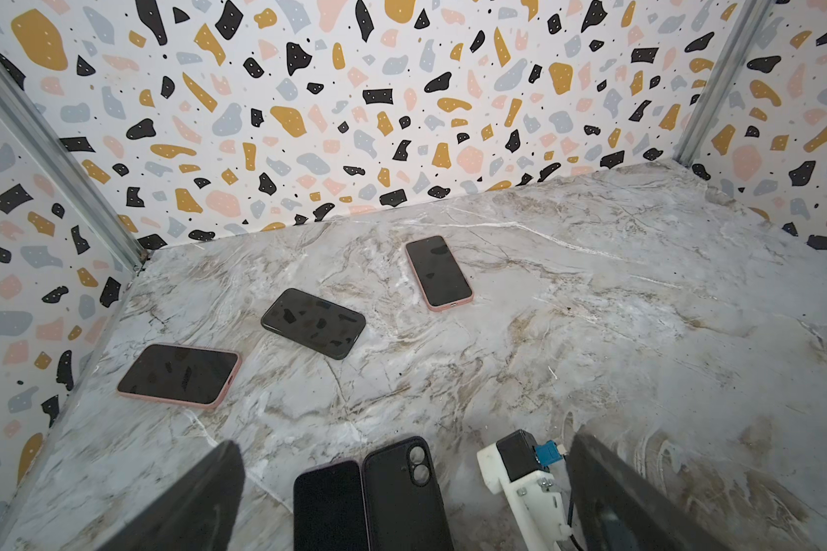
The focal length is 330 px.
Query: Answer true or false: in the wrist camera view, the gripper is to the right of the glossy black phone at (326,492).
Result: true
Query: Gripper's leading side when heading for the glossy black phone, camera view: left or right?
Result: left
